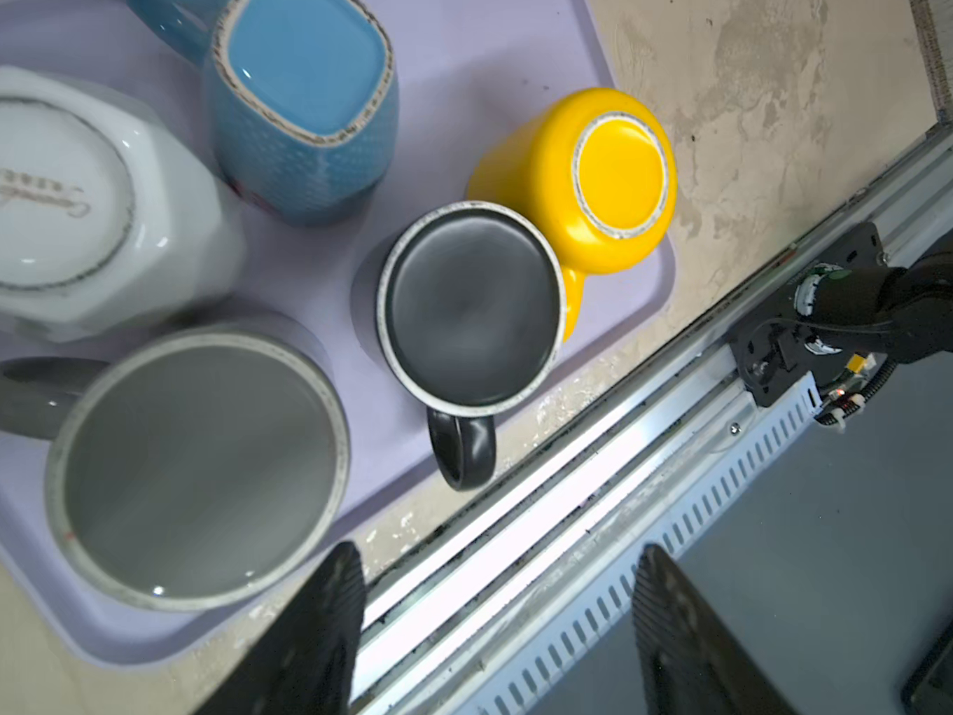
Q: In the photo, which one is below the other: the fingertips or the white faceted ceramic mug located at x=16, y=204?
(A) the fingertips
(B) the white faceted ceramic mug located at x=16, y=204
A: A
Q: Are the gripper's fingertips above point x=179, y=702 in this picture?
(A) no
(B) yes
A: B
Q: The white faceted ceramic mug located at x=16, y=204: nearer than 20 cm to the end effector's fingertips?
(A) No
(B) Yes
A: B
